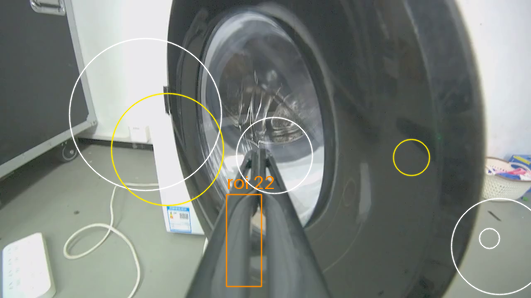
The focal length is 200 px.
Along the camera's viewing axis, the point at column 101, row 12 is 0.849 m out.
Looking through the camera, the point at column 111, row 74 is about 0.971 m away.
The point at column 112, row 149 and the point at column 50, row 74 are 0.466 m apart.
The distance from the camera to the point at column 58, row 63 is 0.826 m.
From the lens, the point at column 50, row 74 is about 0.800 m away.
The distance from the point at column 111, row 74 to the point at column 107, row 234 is 0.757 m.
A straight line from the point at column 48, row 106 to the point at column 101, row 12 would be 0.468 m long.
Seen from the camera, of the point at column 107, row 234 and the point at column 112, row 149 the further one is the point at column 112, row 149.
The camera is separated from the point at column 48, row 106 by 0.813 m.
